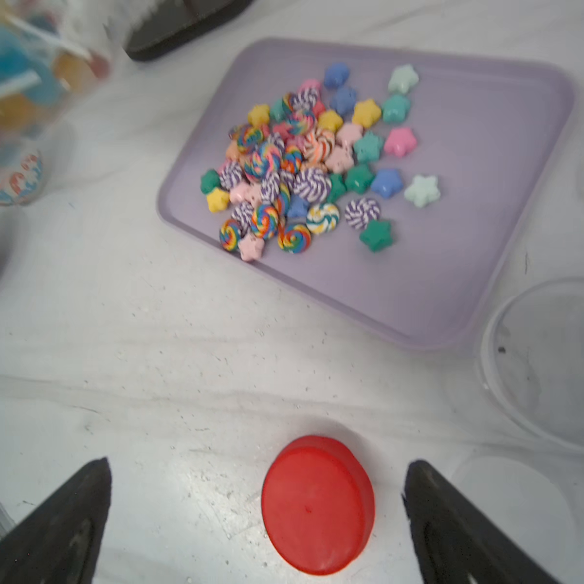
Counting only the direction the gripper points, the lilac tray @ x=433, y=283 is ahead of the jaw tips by fifteen centimetres.
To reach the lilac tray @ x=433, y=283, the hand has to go right.
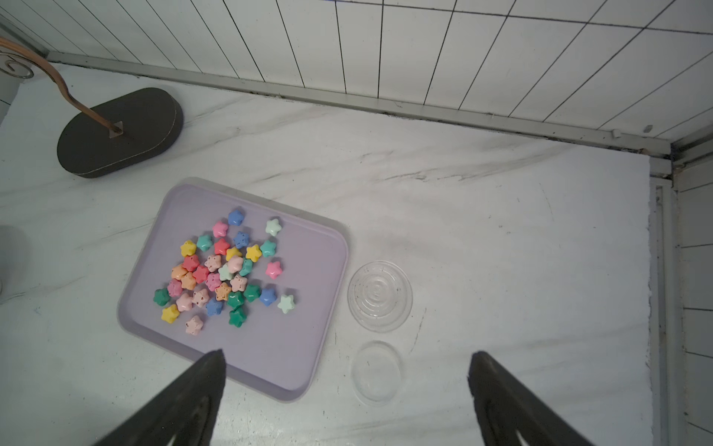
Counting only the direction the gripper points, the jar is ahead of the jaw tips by twenty-one centimetres.
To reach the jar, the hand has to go right.
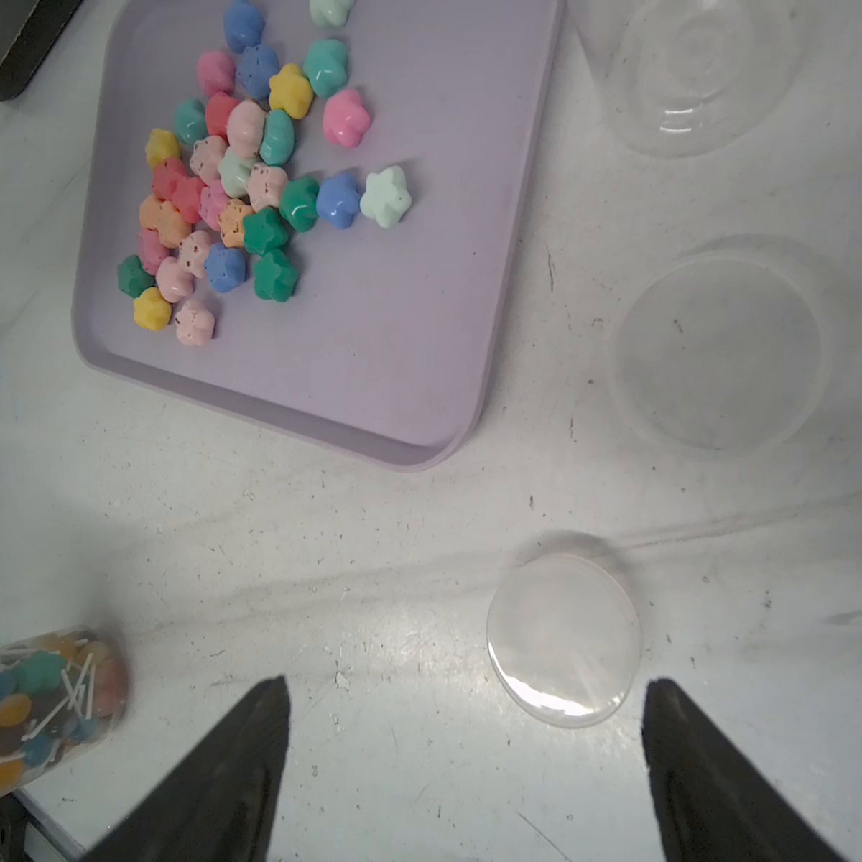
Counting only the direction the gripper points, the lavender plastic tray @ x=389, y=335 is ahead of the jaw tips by sixteen centimetres.
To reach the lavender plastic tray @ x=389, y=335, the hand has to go left.
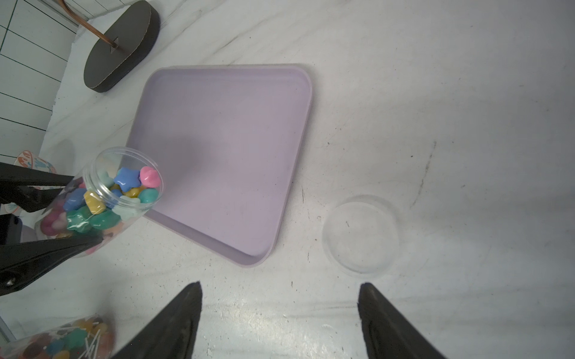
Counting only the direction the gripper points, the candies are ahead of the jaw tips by eleven centimetres.
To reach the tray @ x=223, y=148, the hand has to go left.
